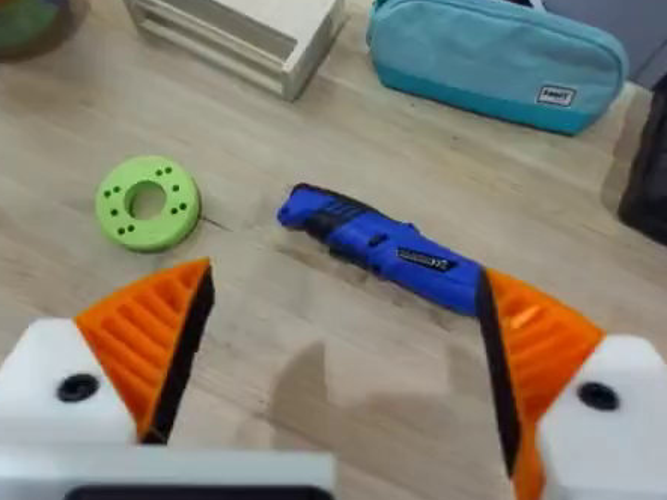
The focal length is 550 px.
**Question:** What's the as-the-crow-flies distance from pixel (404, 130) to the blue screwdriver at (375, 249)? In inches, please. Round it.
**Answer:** 6

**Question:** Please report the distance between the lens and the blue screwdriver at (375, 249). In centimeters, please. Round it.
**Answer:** 44

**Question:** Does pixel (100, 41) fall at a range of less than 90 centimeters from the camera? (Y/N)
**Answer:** Y

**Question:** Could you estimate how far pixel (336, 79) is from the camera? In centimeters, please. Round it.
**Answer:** 55

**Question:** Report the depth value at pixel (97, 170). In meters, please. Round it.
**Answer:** 0.51

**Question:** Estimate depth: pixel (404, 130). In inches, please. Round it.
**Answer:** 21

